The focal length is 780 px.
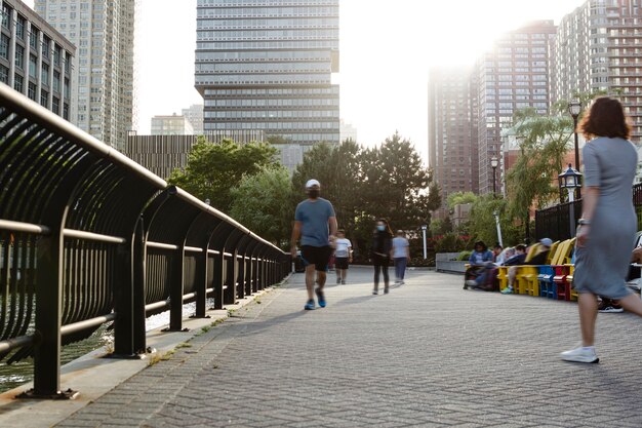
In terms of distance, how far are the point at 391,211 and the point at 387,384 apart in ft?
208

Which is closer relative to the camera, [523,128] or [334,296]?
[334,296]

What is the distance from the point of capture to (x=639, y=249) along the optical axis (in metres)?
6.12

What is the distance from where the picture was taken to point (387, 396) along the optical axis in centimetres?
433

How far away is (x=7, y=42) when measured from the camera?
255 ft

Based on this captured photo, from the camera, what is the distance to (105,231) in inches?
198

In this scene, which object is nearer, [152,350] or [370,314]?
[152,350]

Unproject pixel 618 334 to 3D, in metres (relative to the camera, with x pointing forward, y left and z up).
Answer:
(7.83, -3.01, -1.21)

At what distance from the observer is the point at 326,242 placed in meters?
11.7

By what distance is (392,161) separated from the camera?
227 ft

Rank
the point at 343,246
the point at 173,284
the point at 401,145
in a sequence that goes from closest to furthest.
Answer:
the point at 173,284, the point at 343,246, the point at 401,145

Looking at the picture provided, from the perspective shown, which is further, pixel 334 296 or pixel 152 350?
pixel 334 296

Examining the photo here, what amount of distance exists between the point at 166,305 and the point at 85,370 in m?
2.06

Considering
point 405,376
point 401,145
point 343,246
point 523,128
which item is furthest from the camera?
point 401,145

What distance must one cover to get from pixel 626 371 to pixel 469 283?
1628 centimetres

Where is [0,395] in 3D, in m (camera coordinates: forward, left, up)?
(4.04, 1.67, -0.95)

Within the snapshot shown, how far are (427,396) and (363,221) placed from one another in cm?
6331

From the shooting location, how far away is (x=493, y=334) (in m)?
7.89

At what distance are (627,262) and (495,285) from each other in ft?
52.5

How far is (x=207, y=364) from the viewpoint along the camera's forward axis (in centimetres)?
557

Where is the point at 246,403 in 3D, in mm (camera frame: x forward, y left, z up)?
(4117, 395, -1007)

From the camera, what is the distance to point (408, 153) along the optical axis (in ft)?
230

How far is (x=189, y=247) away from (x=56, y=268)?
4.00 meters
